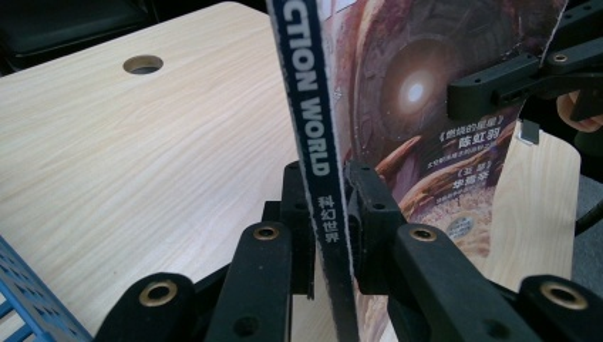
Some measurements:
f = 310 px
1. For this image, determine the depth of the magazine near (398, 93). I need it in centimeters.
14 cm
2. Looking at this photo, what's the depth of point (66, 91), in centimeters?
36 cm
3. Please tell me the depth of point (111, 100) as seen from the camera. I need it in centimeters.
36 cm
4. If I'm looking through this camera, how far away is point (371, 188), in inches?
4 in
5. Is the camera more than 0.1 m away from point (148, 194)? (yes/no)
Yes
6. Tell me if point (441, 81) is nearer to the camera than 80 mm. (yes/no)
No
